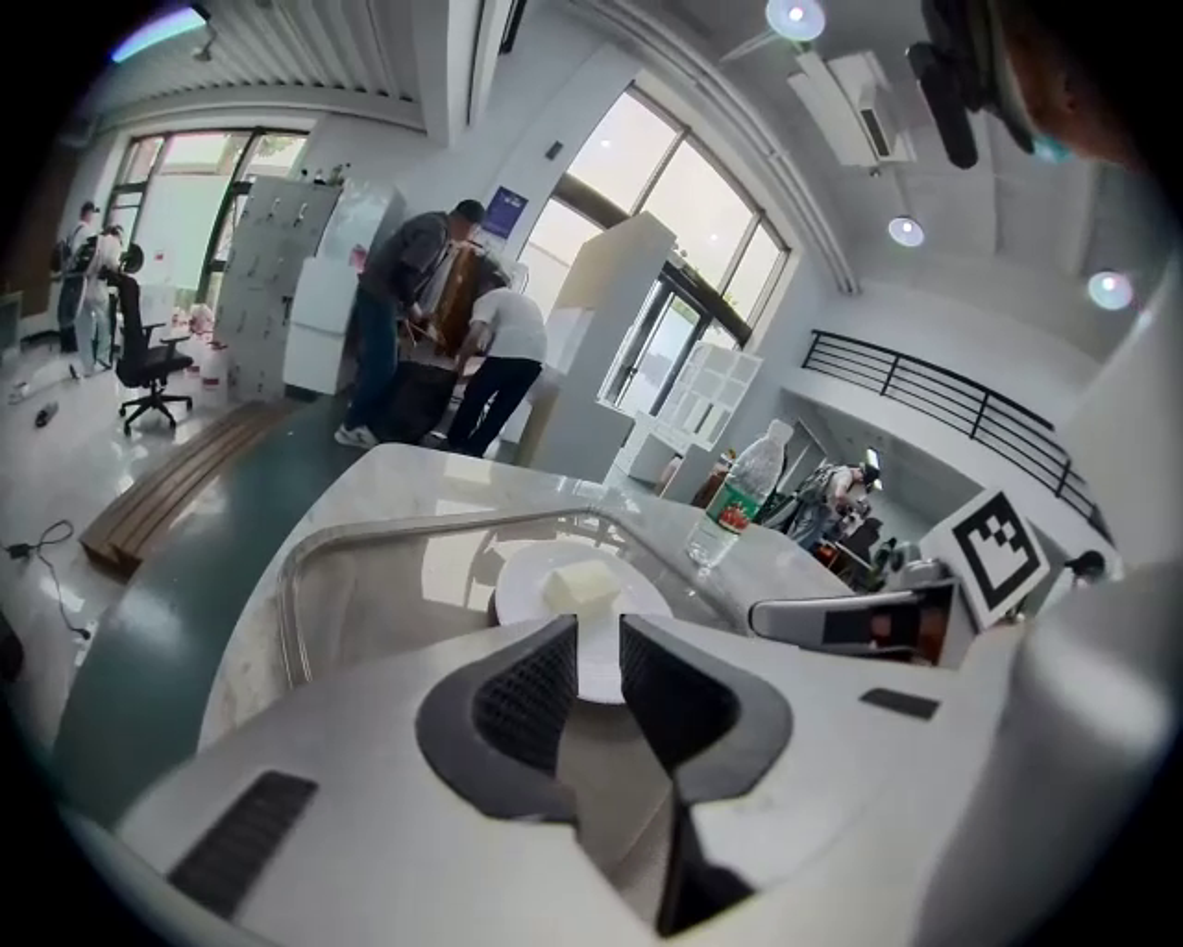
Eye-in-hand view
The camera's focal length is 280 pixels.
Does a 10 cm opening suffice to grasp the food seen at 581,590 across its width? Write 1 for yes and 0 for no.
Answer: 1
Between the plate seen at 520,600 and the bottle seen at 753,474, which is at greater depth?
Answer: the bottle
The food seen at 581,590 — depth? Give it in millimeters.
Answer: 198 mm
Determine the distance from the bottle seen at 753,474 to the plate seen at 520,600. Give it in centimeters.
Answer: 32.7 cm
